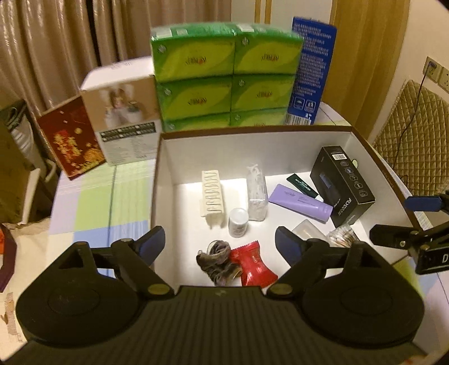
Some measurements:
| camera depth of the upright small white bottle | 28 centimeters. |
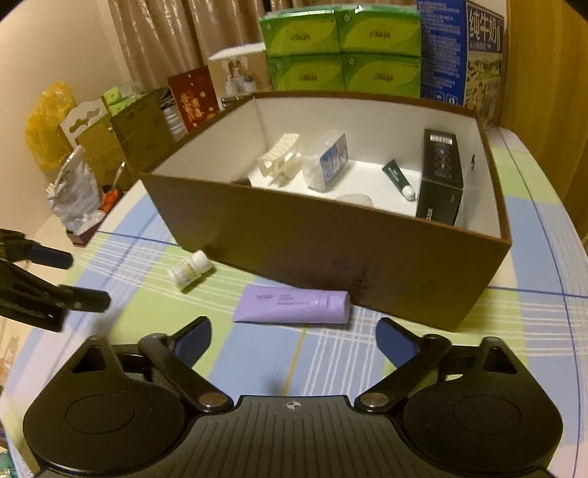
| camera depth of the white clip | 37 centimeters. |
